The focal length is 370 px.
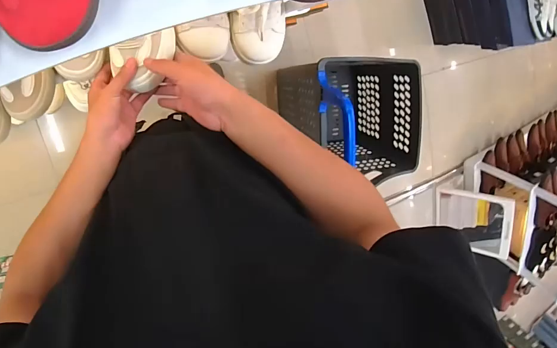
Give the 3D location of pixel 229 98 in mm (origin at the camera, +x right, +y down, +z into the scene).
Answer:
(-58, -91, 438)

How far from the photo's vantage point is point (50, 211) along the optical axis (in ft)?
1.328

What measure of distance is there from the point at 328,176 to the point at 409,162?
3.059 feet

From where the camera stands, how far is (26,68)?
0.721 feet

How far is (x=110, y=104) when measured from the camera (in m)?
0.449

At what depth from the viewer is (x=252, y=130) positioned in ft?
1.437

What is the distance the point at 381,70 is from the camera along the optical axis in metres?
1.321

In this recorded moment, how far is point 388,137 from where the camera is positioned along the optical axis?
136.6 cm

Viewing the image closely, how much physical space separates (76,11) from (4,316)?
15.32 inches

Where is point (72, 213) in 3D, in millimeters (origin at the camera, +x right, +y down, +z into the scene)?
(-255, 52, 409)

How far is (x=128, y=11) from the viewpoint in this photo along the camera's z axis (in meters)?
0.238

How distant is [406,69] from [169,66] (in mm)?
985

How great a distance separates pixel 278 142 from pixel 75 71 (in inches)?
12.58

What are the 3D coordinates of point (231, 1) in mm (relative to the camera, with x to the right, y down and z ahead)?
(-30, -131, 259)

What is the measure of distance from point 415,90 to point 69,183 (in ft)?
3.662

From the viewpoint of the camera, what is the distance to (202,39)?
1.708ft

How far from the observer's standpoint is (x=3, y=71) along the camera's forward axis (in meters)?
0.213

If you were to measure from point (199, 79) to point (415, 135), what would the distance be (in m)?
0.991
